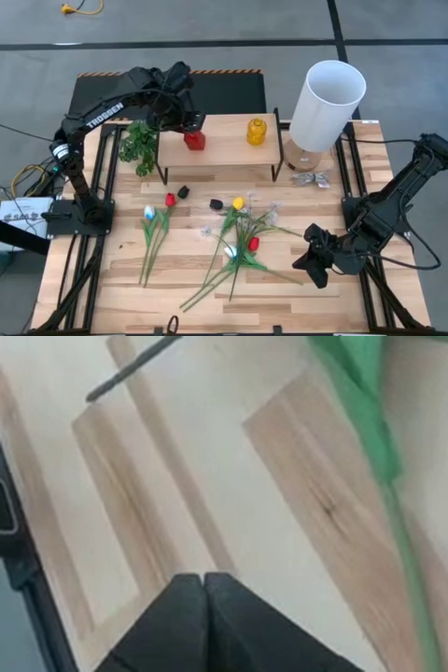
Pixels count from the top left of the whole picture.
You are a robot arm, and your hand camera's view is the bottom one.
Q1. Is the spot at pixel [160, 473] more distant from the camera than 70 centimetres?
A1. no

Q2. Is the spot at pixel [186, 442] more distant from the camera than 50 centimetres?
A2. no

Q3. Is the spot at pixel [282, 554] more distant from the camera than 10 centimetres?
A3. yes

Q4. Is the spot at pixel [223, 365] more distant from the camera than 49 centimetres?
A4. no

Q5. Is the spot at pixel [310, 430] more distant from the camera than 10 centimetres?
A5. yes

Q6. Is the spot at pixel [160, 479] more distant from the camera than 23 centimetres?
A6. yes

